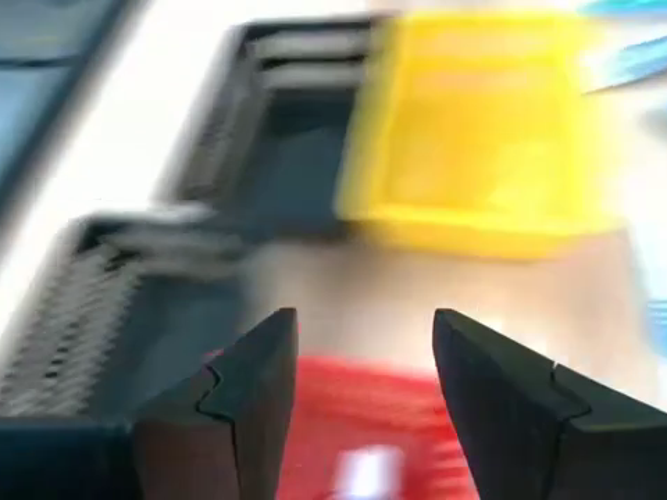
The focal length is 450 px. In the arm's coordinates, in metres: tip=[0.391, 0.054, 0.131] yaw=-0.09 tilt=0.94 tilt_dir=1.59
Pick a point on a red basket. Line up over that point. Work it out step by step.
Red basket: pixel (380, 415)
Going straight down, the gripper lands at: (391, 440)
Offset right in the image ≈ -0.004 m
Offset up in the image ≈ 0.009 m
Image right, in the arm's axes = (cos(yaw), sin(yaw)) = (cos(-0.09), sin(-0.09)) = (0.996, -0.090)
Image up, in the arm's axes = (-sin(yaw), cos(yaw)) = (0.090, 0.996)
Move = offset right × image right + offset up × image up = -0.004 × (0.996, -0.090) + 0.009 × (0.090, 0.996) = (-0.003, 0.009) m
Goal = tip + move = (0.391, 0.054) + (-0.003, 0.009) = (0.388, 0.063) m
Length of the move = √((-0.003)² + 0.009²) = 0.009 m
Already lined up (within 0.02 m)? 0.009 < 0.02, so yes
